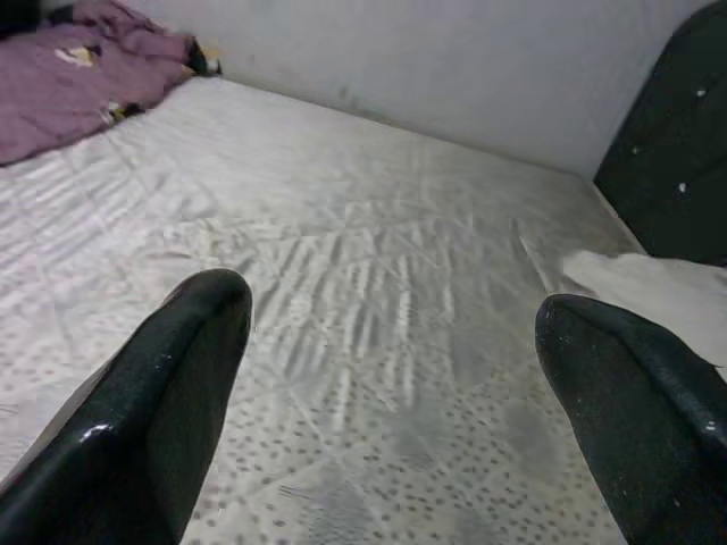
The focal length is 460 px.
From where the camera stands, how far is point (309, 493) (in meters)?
0.439

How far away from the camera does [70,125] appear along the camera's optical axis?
91.9cm

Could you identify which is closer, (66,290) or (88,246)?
(66,290)

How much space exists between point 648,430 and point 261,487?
1.413ft

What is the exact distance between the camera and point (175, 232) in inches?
28.80

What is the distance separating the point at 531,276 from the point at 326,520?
0.616 metres

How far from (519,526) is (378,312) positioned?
32.5cm

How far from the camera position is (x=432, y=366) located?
619 mm

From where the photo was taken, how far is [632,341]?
7.5 centimetres

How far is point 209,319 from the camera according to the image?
7.8 centimetres

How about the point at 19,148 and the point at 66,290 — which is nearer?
the point at 66,290

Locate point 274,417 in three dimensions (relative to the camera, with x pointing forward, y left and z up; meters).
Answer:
(0.498, 0.100, -0.157)

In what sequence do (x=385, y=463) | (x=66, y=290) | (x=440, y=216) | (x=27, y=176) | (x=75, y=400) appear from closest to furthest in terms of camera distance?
(x=75, y=400)
(x=385, y=463)
(x=66, y=290)
(x=27, y=176)
(x=440, y=216)

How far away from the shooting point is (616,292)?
67.9 centimetres

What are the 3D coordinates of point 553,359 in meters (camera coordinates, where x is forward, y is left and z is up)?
(0.096, -0.039, -0.018)

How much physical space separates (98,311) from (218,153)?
0.531 m

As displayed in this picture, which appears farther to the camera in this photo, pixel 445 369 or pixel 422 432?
pixel 445 369

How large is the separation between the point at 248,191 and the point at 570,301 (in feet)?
2.807

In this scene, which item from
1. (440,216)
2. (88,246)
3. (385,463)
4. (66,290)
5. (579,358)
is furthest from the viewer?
(440,216)

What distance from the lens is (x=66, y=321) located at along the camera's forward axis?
0.539 m

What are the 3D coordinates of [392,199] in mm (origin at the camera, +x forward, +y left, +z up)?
(1008, -57, 159)

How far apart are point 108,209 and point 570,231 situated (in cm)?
97.2

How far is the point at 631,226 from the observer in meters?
1.175
